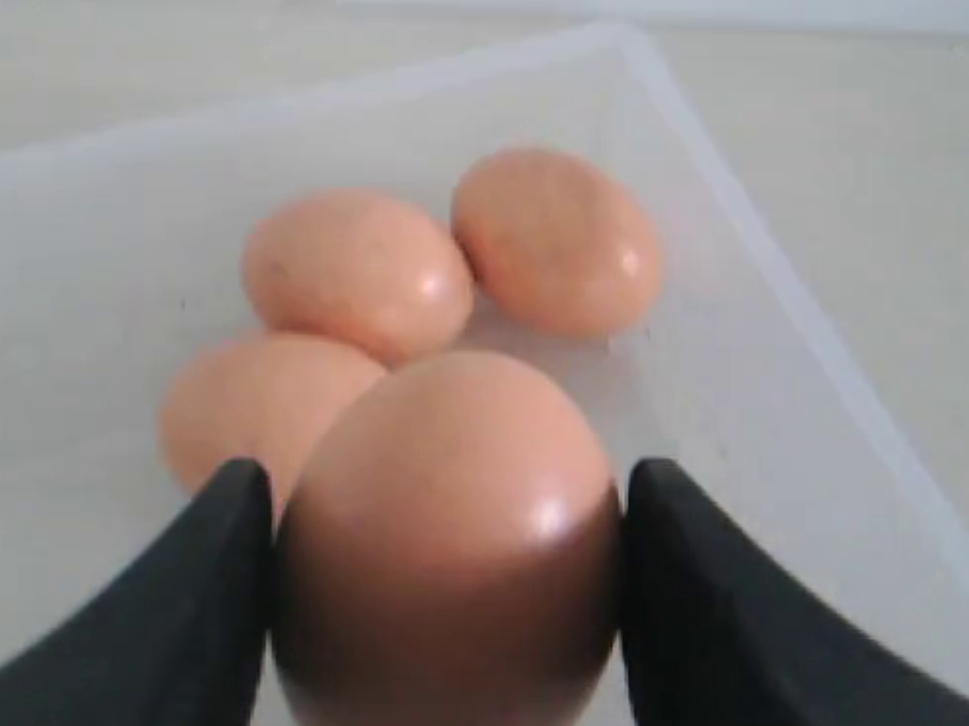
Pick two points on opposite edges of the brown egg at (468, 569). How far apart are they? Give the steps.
Physical span ≈ 3.7 cm
Edge pixels: (280, 561), (614, 576)
Span in pixels = √((614 - 280)² + (576 - 561)²) = 334 px
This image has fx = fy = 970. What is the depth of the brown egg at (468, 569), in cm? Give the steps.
Distance from the camera = focal length × physical span / span in pixels = 970 × 3.7 / 334 = 10.7 cm
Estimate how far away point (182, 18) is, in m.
0.371
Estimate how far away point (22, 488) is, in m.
0.246
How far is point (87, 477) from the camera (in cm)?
24.6
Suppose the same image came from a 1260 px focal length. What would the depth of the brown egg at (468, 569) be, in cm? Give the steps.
Distance from the camera = focal length × physical span / span in pixels = 1260 × 3.7 / 334 = 14.0 cm
